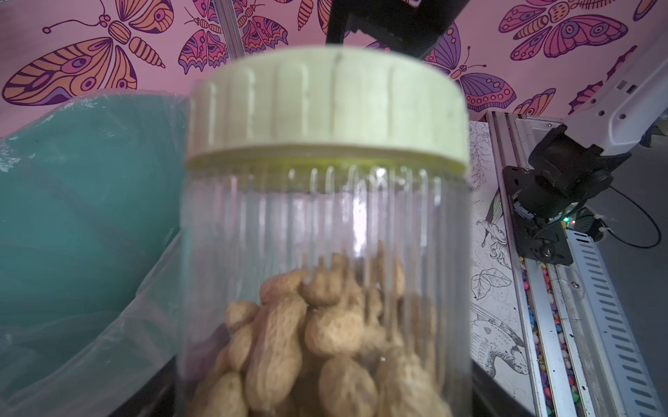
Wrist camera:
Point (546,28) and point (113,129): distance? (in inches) They're about 30.8in apart.
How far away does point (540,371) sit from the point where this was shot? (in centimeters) Roughly 29.3cm.
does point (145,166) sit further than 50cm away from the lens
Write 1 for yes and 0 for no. 0
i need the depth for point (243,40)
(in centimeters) Depth: 67.7cm.
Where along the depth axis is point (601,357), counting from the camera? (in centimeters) Somewhere near 29.7cm.
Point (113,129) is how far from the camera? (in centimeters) That's 24.1cm.
